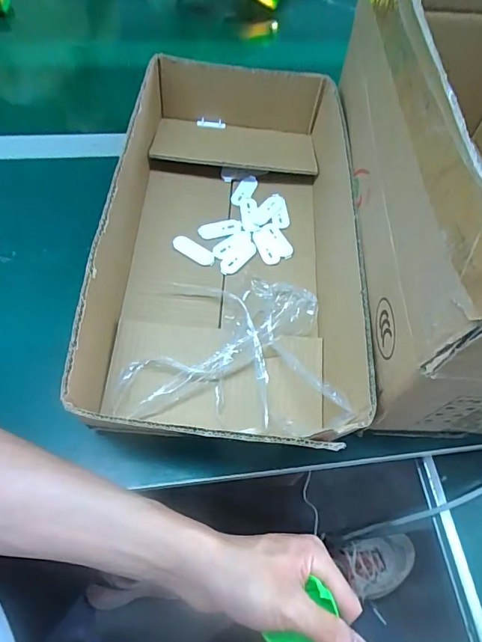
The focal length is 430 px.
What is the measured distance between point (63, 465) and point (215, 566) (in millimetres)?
133

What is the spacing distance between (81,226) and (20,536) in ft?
1.075

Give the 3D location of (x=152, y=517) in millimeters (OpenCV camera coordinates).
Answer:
(-63, 139, 302)

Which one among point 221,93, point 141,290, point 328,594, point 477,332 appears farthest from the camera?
point 221,93

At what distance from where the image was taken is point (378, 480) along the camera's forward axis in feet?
3.528

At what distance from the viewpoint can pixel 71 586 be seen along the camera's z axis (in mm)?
498

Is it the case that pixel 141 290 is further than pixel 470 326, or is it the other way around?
pixel 141 290

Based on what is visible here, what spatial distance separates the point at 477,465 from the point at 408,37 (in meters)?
0.373

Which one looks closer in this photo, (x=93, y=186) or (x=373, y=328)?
(x=373, y=328)

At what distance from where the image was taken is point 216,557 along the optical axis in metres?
0.287

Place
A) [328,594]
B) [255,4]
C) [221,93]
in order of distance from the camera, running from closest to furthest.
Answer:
[328,594], [221,93], [255,4]

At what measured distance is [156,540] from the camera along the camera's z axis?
11.57 inches

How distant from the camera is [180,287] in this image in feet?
1.466

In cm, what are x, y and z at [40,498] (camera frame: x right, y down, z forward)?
(-14.2, 12.5, 30.2)

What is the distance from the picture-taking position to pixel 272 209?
0.513 metres

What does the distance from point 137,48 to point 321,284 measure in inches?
19.44

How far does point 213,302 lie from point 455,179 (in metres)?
0.268

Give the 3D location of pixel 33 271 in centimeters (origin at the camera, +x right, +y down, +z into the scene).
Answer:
(-22.4, -5.3, 46.2)

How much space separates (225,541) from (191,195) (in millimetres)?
402

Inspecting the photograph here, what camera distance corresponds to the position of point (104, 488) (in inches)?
12.27

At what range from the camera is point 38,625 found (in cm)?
47.9

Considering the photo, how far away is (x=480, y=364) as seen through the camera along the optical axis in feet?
0.784

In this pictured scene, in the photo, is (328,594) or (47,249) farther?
(47,249)
